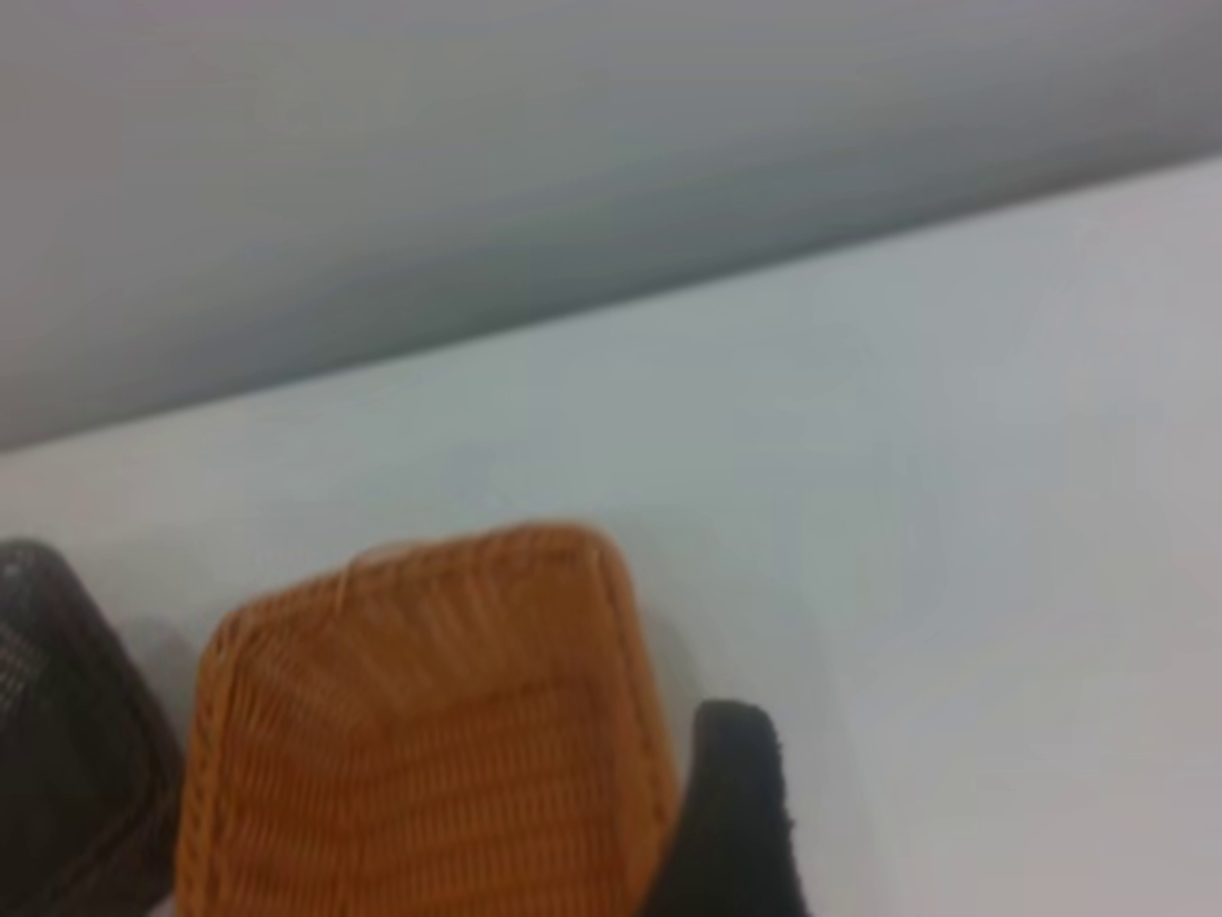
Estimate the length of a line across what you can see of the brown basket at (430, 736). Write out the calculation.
Physical span ≈ 20.2 cm
Edges: (195, 721), (661, 721)
Apparent span = 661 − 195 = 466 px
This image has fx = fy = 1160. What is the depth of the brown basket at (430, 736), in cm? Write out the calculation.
Depth = focal length × physical span ÷ apparent span = 1160 × 20.2 ÷ 466 = 50.3 cm
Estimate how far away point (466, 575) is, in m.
0.524
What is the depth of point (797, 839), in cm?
49.2
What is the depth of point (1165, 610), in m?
0.507
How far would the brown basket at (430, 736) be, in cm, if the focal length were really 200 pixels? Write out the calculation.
Depth = focal length × physical span ÷ apparent span = 200 × 20.2 ÷ 466 = 8.7 cm
